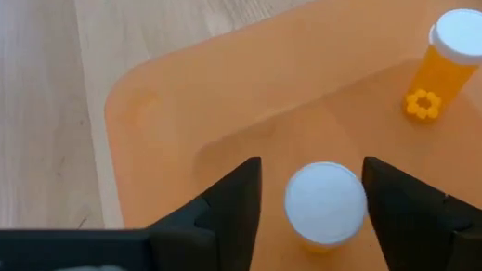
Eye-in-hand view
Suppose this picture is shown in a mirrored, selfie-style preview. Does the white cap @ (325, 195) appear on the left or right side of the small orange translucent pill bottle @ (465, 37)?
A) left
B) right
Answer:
B)
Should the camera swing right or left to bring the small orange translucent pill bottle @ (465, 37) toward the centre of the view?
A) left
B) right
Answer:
B)
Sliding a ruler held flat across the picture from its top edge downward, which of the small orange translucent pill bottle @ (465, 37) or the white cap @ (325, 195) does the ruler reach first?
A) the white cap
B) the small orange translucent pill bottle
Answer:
B)
